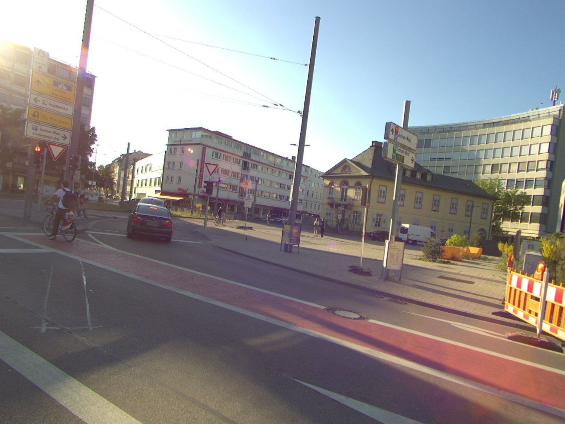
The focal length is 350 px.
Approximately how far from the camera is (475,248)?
32.4m

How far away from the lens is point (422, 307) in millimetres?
8640

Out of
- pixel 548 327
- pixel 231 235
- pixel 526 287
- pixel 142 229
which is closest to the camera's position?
pixel 548 327

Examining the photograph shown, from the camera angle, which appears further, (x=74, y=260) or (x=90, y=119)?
(x=90, y=119)

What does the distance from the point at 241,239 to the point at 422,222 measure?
140 feet

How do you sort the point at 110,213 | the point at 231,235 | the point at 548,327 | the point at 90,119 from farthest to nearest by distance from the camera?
the point at 90,119 → the point at 110,213 → the point at 231,235 → the point at 548,327

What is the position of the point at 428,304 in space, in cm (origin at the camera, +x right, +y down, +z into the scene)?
(367, 224, 882)

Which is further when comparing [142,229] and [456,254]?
[456,254]

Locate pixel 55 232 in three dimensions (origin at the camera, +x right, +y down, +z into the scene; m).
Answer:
(-6.84, 0.59, 10.28)

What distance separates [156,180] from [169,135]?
1089cm

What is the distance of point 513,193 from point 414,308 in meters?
64.1

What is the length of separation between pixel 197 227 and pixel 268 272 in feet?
59.0

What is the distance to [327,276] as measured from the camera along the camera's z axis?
1104 centimetres

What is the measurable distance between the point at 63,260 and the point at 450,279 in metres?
13.1

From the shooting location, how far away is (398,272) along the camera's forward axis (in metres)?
13.8

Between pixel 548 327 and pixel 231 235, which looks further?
pixel 231 235

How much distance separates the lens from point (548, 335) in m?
7.40

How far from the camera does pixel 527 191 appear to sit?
69.2m

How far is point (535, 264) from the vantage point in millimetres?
9665

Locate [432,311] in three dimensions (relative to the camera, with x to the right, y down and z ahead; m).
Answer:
(3.59, 2.28, 8.39)

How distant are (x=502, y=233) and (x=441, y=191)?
1385cm

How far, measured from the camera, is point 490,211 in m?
61.4

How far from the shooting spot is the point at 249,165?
258ft
